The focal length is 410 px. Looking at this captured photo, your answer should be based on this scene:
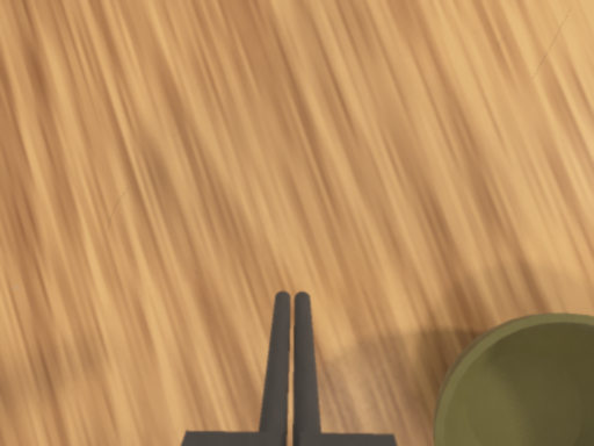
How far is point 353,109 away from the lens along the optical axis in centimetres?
18.5

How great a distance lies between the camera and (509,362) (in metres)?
0.170

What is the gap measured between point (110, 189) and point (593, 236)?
0.216 metres

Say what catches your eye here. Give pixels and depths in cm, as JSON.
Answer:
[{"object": "bowl", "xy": [521, 386], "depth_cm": 16.9}]

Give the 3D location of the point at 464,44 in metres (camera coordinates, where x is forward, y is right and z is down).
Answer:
(0.183, 0.076, -0.080)

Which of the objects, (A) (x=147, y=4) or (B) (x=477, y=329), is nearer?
(B) (x=477, y=329)

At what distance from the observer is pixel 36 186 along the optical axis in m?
0.194

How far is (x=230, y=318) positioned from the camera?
7.22 inches

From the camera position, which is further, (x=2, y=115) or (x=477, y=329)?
(x=2, y=115)

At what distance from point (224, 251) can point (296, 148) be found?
57mm

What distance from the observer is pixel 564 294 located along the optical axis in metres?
0.173

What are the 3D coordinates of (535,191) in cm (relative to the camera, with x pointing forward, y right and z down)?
(17.7, 10.4, -1.4)

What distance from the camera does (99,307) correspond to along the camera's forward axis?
0.188 metres

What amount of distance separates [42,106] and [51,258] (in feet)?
0.241

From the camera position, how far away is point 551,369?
0.552ft

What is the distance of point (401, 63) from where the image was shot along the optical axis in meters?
0.185

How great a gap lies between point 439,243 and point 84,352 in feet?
0.554

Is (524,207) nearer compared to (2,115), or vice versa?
(524,207)
